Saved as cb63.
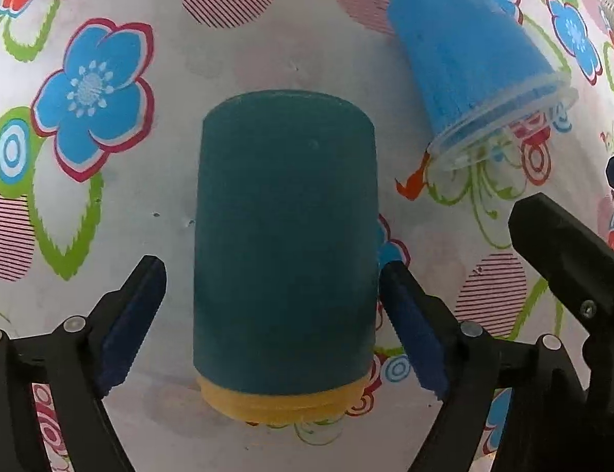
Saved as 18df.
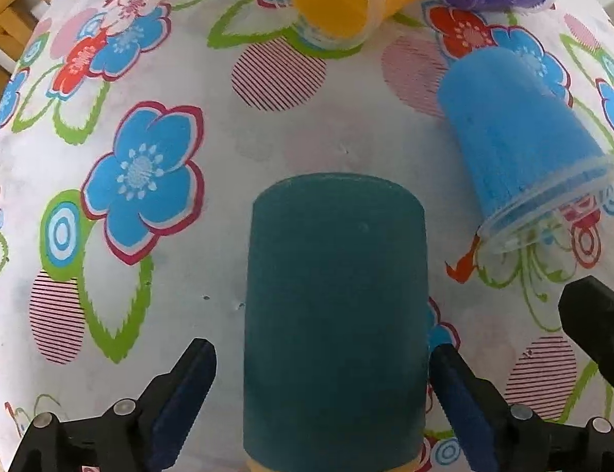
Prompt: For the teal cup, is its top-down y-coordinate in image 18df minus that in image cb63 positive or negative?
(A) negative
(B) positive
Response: B

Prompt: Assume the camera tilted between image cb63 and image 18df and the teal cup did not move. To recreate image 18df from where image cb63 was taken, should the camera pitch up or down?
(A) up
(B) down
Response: A

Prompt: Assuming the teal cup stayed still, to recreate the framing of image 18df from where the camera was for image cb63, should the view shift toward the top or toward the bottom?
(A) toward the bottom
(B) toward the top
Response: B

